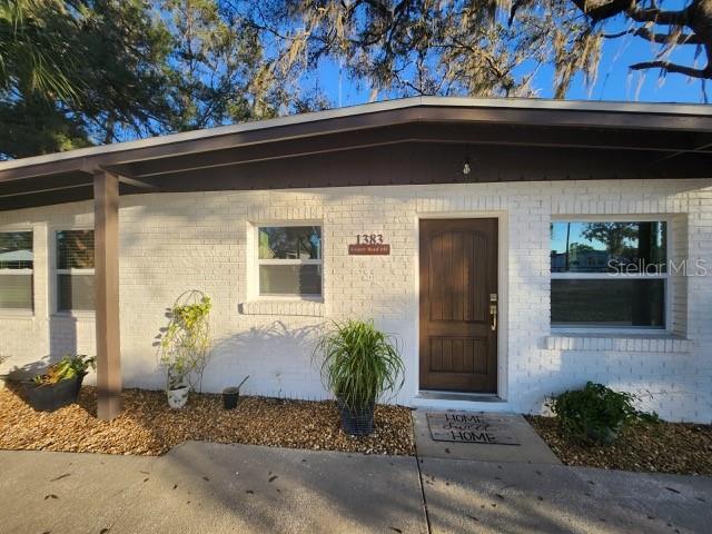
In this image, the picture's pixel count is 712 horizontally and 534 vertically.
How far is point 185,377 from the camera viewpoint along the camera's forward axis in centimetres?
455

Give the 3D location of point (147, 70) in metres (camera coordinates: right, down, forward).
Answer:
(-4.27, -4.02, 7.11)

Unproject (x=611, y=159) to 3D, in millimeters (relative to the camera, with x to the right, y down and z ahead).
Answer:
(2801, -1178, 3809)

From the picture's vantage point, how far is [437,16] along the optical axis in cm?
691

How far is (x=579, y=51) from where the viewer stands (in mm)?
6512

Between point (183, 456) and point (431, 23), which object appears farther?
point (431, 23)

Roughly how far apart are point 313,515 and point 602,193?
4216 millimetres

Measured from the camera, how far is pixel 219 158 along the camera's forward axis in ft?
12.8

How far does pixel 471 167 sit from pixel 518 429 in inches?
113

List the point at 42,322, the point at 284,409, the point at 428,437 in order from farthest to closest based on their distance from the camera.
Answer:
the point at 42,322, the point at 284,409, the point at 428,437

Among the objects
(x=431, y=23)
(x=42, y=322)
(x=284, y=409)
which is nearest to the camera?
(x=284, y=409)

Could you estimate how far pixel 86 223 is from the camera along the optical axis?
16.1 feet

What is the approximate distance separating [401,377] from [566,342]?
1.91 m

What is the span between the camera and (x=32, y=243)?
17.0 ft

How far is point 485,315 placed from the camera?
4.20 m

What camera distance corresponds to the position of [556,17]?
6570mm

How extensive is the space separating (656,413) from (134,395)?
622 centimetres

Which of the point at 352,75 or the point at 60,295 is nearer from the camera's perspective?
the point at 60,295

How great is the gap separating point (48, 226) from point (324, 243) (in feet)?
13.6

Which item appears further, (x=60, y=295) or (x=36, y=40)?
(x=60, y=295)

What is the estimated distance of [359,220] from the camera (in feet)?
13.8

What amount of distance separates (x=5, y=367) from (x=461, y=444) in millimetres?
6496

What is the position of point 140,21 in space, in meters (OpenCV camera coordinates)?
(-4.33, -4.93, 6.98)
